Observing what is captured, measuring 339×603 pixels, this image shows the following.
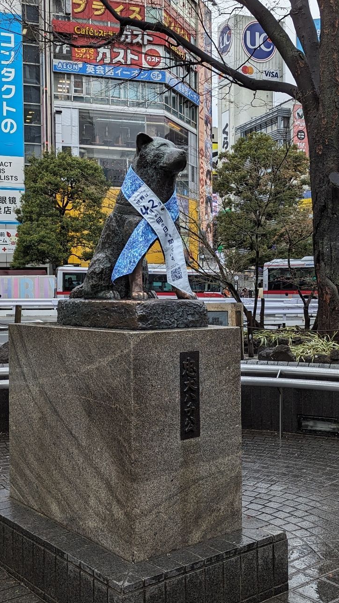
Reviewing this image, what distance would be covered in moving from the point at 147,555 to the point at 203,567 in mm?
296

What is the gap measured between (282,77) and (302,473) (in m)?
49.6

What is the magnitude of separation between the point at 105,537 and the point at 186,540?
0.45 m

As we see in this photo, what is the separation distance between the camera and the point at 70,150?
39.0 m

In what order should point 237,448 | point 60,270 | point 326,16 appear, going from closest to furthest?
1. point 237,448
2. point 326,16
3. point 60,270

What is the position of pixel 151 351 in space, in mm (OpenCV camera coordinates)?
(-94, 259, 3124)

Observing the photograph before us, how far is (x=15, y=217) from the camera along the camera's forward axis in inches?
1615

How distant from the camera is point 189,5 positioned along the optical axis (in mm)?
37216

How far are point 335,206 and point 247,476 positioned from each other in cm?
523

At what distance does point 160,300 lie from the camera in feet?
11.2

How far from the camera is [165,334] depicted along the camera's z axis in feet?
10.5

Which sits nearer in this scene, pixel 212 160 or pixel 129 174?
pixel 129 174

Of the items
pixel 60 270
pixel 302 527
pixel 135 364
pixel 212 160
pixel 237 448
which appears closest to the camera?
pixel 135 364

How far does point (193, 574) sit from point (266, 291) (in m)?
26.7

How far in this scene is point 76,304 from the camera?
12.3ft

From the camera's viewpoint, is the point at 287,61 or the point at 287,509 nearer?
the point at 287,509

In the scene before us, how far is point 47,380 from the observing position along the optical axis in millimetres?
3779

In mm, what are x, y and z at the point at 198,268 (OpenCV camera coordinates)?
(597, -676, 12235)

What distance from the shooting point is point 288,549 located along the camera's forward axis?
3808 mm

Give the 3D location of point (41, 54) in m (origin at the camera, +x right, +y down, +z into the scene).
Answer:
(-8.49, -16.40, 39.66)

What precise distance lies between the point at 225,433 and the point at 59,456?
1.02 meters

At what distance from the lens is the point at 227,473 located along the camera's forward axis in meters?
3.59

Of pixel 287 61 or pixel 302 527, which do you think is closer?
pixel 302 527
